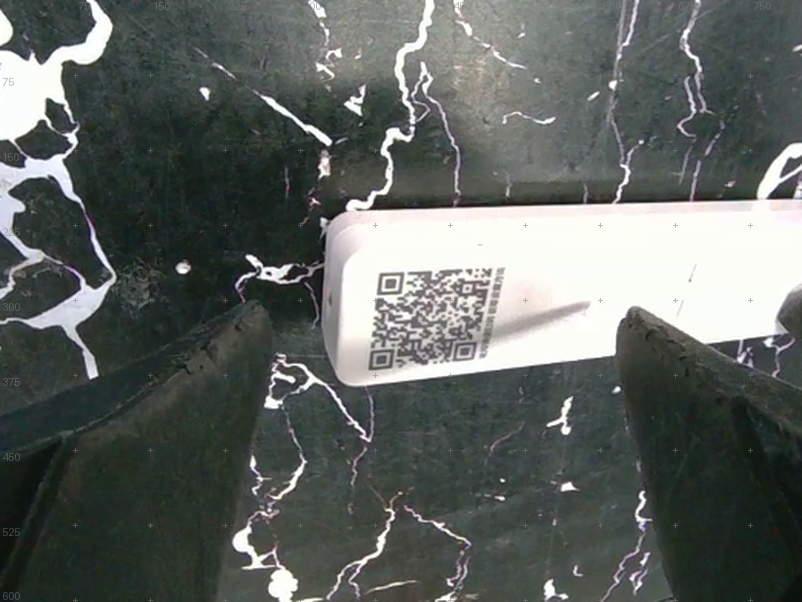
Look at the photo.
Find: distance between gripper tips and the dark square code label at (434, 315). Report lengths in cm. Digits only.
0.6

